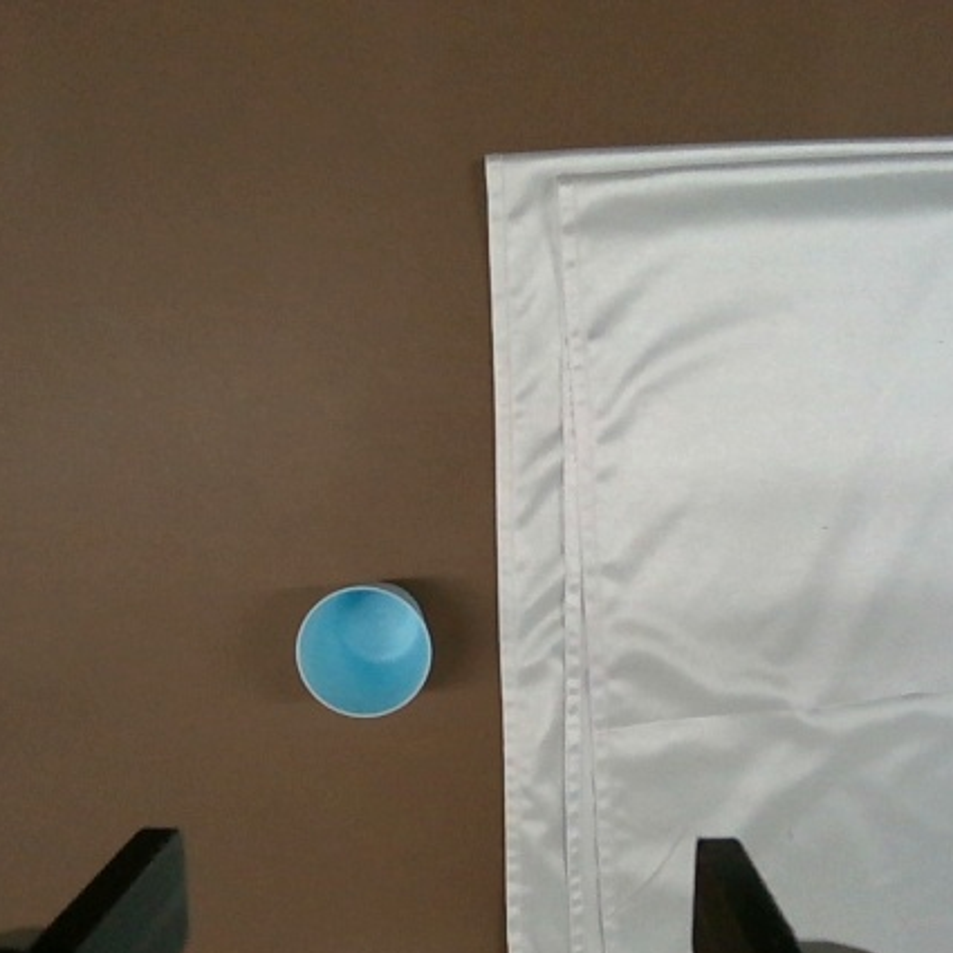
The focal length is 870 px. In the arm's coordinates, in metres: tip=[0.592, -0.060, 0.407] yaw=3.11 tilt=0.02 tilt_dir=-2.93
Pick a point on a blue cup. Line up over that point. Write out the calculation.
Blue cup: at (362, 649)
Spot straight below the gripper: (471, 590)
Gap right in the image ≈ -0.073 m
Gap up in the image ≈ -0.037 m
Image right, in the arm's axes = (cos(yaw), sin(yaw)) = (cos(3.11), sin(3.11)) = (-1.000, 0.032)
Image up, in the arm's axes = (-sin(yaw), cos(yaw)) = (-0.032, -1.000)
Move = gap right × image right + gap up × image up = -0.073 × (-1.000, 0.032) + (-0.037) × (-0.032, -1.000) = (0.074, 0.035) m
Goal = tip + move = (0.592, -0.060) + (0.074, 0.035) = (0.666, -0.025) m
Distance to move = √(0.074² + 0.035²) = 0.082 m
Already lined up (within 0.02 m)? 0.082 ≥ 0.02, so no
